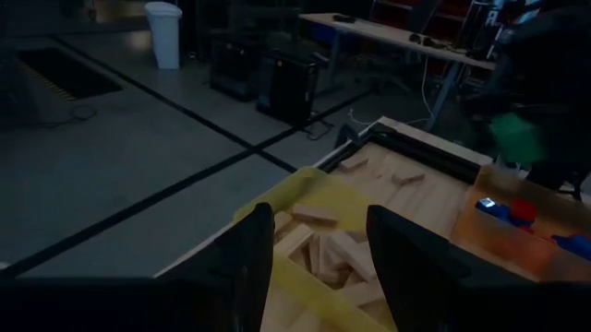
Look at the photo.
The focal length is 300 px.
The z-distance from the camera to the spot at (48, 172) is 1.75 m.
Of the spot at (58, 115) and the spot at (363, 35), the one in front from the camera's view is the spot at (58, 115).
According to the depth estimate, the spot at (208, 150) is 2.15 m from the camera.
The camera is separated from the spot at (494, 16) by 2.11 m.
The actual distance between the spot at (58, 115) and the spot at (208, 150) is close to 1.22 m.
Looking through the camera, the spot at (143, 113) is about 2.46 m away.
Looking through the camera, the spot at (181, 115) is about 2.52 m away.
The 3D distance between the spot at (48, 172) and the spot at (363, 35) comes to 2.56 m.
